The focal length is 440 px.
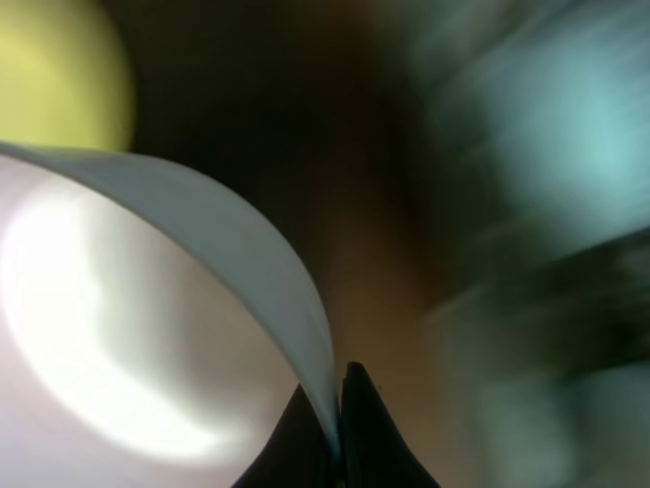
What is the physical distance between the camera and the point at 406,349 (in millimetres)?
266

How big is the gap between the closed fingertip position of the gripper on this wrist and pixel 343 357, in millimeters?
166

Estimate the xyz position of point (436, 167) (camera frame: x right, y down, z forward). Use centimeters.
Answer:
(7.2, -4.9, 28.2)

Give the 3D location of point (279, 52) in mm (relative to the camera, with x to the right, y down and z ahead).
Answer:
(-28, -118, 269)

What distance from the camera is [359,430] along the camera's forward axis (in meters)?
0.066

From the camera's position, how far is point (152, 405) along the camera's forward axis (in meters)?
0.155

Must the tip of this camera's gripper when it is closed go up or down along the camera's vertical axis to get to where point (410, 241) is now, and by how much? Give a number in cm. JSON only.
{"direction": "up", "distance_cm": 3.6}

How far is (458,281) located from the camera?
0.906ft

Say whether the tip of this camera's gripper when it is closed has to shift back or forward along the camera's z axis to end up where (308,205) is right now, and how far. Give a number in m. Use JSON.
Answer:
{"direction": "forward", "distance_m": 0.168}

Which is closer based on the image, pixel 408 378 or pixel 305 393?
pixel 305 393

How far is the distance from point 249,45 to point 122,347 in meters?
0.195

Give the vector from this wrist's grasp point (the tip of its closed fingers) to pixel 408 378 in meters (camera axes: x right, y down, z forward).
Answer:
(0.050, 0.046, 0.169)

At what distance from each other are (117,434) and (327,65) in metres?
0.229

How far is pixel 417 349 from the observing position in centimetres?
26.7

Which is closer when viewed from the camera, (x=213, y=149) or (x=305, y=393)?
(x=305, y=393)

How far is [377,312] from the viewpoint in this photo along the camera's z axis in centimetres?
26.5

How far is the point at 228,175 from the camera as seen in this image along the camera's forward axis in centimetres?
25.7

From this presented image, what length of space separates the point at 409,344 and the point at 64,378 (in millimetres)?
182

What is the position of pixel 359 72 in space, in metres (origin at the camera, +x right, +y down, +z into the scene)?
(0.022, -0.110, 0.280)

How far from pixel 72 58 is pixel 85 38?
0.014 meters

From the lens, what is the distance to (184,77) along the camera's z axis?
0.848 feet

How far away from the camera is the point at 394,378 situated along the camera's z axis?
26.2cm

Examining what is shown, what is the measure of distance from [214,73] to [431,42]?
0.435 feet

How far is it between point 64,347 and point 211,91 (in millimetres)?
168
